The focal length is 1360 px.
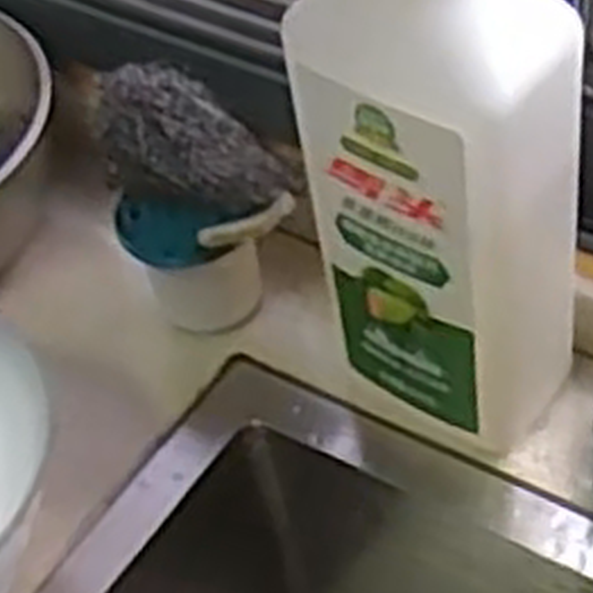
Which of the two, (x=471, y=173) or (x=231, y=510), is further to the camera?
(x=231, y=510)

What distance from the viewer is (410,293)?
20.36 inches

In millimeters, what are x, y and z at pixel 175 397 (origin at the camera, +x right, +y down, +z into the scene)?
(-54, 46, 625)

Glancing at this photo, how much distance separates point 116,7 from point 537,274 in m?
0.410

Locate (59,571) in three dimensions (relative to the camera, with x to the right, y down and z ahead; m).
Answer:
(-0.097, 0.113, 0.570)

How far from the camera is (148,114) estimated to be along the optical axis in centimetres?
57.9

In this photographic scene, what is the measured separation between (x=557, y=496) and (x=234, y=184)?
187 mm

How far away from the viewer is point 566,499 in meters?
0.558

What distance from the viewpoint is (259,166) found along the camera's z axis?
0.579m

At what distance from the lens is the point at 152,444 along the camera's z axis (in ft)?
2.005

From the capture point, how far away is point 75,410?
62.2 centimetres

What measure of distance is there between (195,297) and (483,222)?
21.1 cm

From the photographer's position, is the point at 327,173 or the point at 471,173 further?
the point at 327,173

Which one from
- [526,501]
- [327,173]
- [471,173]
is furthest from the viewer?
[526,501]

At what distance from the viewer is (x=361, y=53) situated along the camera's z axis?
1.467 ft

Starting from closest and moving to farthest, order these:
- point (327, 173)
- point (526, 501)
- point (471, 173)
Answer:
point (471, 173), point (327, 173), point (526, 501)

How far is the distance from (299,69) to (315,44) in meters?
0.014

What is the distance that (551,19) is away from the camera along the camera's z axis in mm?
437

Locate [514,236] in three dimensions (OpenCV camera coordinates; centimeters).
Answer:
(7.6, -2.1, 47.4)

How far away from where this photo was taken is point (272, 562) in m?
0.658

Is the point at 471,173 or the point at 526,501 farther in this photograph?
the point at 526,501

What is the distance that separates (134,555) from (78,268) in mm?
164

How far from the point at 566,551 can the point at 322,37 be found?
232 mm
